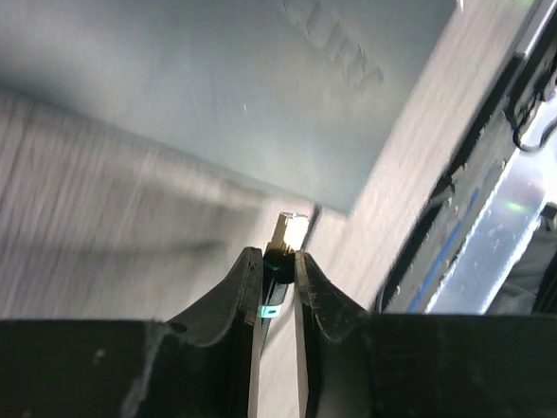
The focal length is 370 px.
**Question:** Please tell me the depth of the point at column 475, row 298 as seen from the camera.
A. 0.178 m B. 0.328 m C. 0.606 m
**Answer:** C

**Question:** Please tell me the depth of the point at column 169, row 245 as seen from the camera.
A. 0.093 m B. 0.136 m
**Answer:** B

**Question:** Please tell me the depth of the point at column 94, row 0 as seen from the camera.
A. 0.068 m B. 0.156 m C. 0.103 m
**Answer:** A

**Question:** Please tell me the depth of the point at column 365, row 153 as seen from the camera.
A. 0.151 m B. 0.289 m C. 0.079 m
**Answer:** A

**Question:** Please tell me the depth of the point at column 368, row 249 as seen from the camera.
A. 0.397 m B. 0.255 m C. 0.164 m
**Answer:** B

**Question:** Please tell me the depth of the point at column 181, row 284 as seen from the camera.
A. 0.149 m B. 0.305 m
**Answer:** A

